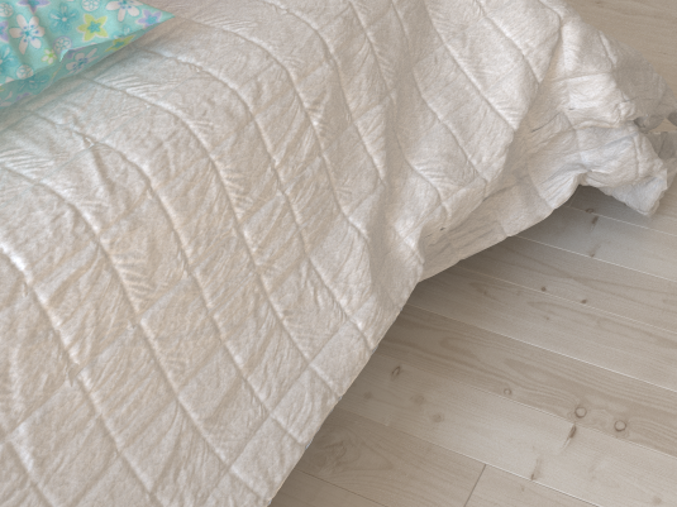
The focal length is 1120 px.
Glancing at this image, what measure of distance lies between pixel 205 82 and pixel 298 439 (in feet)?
1.18

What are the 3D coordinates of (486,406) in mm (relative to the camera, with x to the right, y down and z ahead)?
(187, 190, 1455)

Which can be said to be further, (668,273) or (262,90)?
(668,273)

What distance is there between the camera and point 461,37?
4.77 ft

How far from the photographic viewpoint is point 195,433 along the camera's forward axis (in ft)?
3.34

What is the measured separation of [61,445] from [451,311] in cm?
79

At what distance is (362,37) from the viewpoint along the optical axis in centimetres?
129

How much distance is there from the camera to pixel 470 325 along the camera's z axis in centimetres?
158

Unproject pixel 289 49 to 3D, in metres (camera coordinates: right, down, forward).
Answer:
(-0.05, -0.22, 1.19)

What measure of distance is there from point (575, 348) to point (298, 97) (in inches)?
23.0

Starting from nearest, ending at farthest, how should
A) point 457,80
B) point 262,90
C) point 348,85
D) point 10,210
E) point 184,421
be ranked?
point 10,210, point 184,421, point 262,90, point 348,85, point 457,80

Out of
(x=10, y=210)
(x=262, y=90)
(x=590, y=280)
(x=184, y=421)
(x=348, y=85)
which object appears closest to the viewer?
(x=10, y=210)

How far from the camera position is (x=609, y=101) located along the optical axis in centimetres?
153

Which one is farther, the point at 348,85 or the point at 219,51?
the point at 348,85

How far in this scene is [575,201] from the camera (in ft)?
5.95

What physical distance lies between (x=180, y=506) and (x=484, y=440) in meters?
0.54

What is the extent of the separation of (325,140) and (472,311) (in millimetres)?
475

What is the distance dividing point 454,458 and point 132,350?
54 centimetres

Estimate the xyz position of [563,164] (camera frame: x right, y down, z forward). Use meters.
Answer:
(0.32, -0.13, 1.60)

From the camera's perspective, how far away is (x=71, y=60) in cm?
108

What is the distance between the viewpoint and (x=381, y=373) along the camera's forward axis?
1501mm

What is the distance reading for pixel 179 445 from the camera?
1000 millimetres

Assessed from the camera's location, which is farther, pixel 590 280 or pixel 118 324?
pixel 590 280
